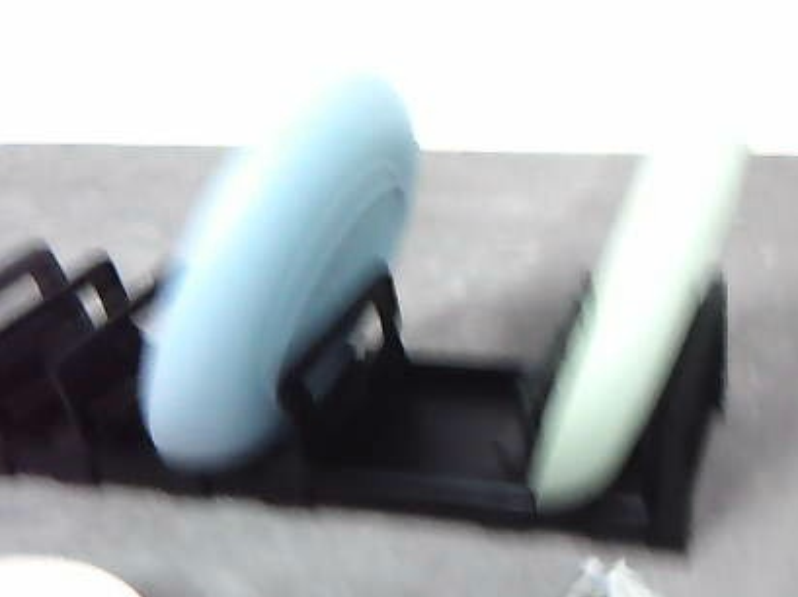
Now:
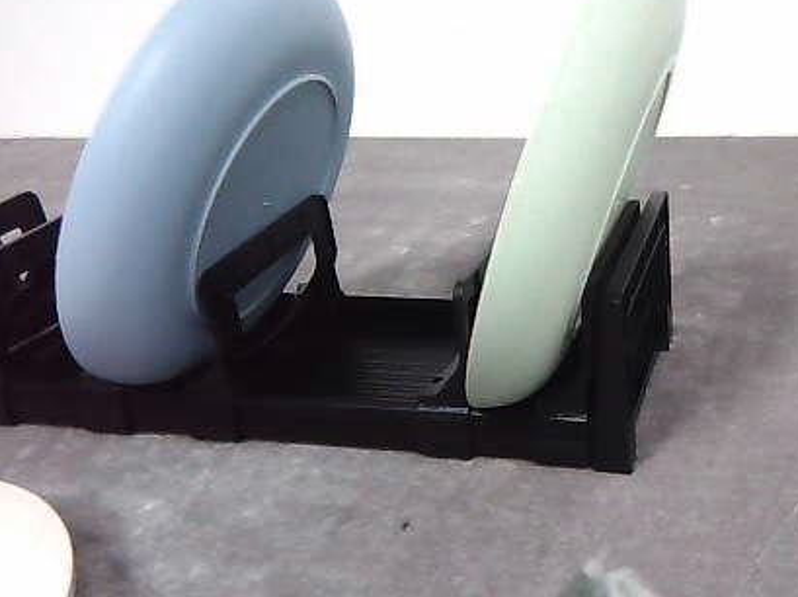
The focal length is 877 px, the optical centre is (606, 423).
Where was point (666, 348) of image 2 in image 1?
[719, 414]
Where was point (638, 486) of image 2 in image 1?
[694, 570]
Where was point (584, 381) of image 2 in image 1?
[644, 465]
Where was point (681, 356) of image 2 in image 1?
[735, 420]
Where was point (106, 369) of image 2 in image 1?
[191, 461]
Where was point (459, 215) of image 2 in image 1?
[515, 246]
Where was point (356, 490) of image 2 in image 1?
[422, 567]
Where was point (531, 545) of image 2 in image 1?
out of view
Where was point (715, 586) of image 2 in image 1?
out of view
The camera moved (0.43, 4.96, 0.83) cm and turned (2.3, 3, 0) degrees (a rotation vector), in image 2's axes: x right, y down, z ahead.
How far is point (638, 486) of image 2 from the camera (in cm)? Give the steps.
Match in image 1: (694, 570)
Lens distortion: small
Corrected for the turn = (694, 570) rotated by (-2.3, -3, 0) degrees = (648, 606)
Parallax in y = 606 - 486 = 120 px
Pixels from centre = 606 - 423 = 183 px
Depth = (focal length * move down - pixels from centre * move ahead) / parallax = (877 * 4.96 - 183 * 0.83) / 120 = (4349.92 - 151.89) / 120 = 4198.03 / 120 = 35.0 cm
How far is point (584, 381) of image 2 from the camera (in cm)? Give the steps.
Match in image 1: (644, 465)
Lens distortion: small
Corrected for the turn = (644, 465) rotated by (-2.3, -3, 0) degrees = (598, 500)
Parallax in y = 500 - 381 = 119 px
Pixels from centre = 500 - 423 = 77 px
Depth = (focal length * move down - pixels from centre * move ahead) / parallax = (877 * 4.96 - 77 * 0.83) / 119 = (4349.92 - 63.91) / 119 = 4286.01 / 119 = 36.0 cm
